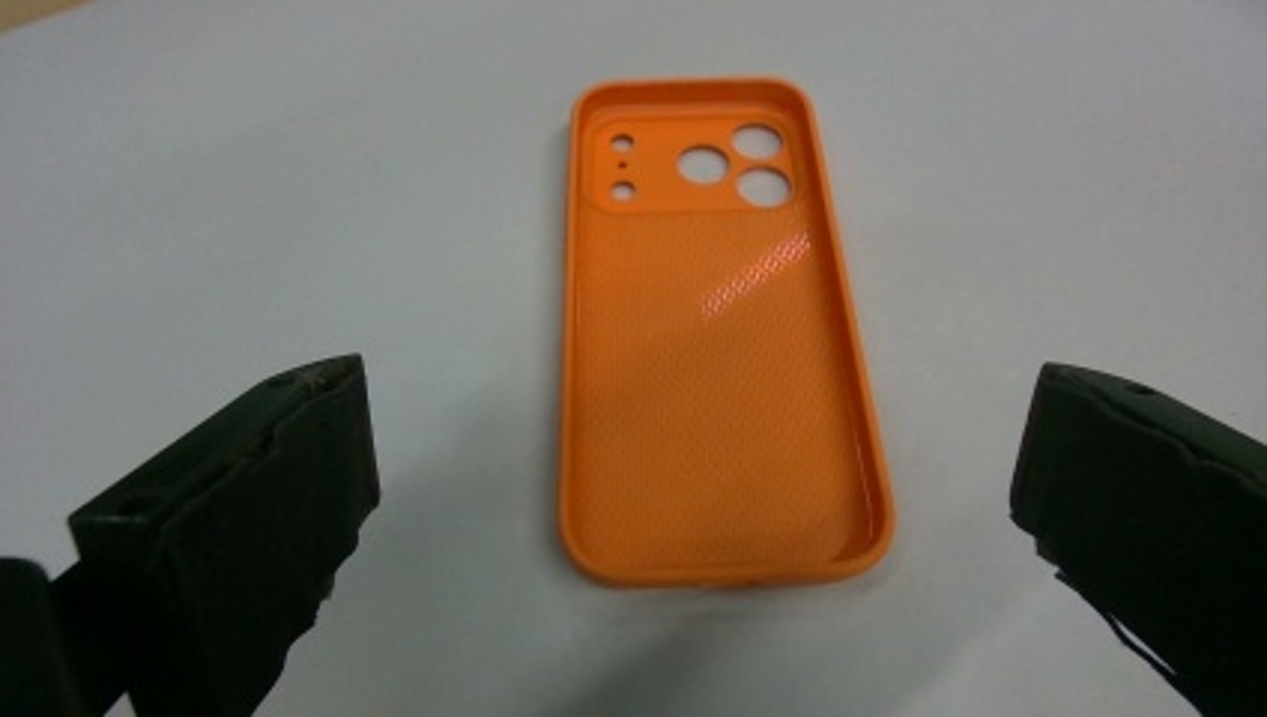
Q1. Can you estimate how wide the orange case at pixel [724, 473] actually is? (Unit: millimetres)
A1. 77

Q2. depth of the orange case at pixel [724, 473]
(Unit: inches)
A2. 6.3

